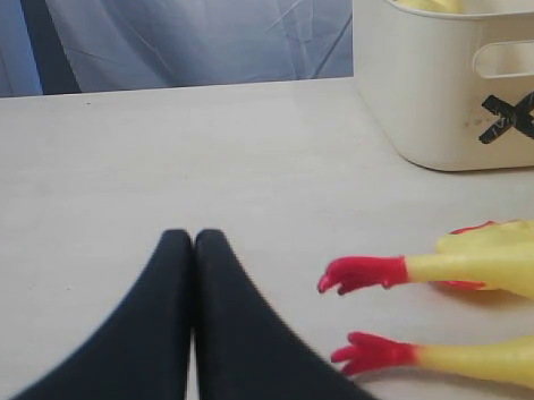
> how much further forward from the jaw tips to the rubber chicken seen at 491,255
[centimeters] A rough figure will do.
20 cm
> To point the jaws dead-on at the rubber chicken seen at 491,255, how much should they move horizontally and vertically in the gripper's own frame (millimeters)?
188 mm right, 133 mm down
